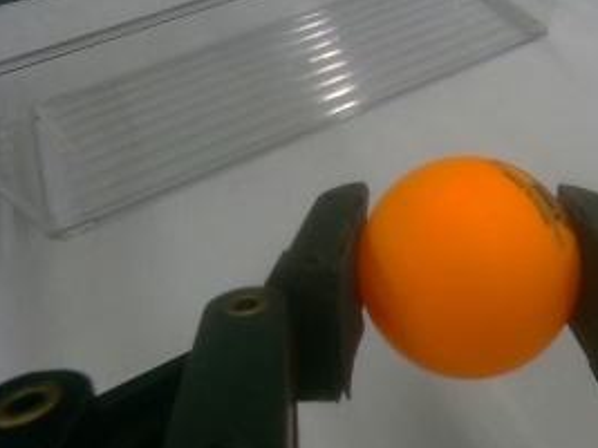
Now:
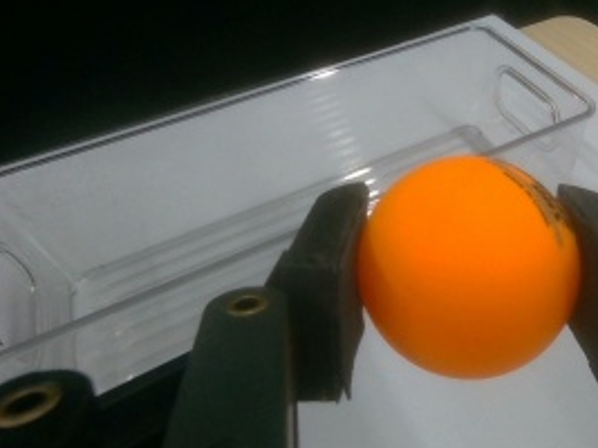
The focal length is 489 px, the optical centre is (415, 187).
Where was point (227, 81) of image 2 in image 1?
hidden
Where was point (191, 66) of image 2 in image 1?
out of view
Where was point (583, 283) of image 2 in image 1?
on the gripper
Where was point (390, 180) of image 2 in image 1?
[370, 12]
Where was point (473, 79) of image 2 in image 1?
out of view
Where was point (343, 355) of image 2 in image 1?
on the gripper
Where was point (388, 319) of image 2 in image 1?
on the gripper
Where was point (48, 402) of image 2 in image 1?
on the gripper
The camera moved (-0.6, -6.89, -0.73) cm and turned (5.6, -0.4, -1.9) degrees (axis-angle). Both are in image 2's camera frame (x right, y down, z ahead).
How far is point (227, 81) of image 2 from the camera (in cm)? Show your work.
In image 1: hidden, so can't triangulate
Estimated depth ≈ 115.0 cm
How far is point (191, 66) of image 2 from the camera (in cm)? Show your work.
In image 1: out of view, so can't triangulate
Estimated depth ≈ 107.8 cm
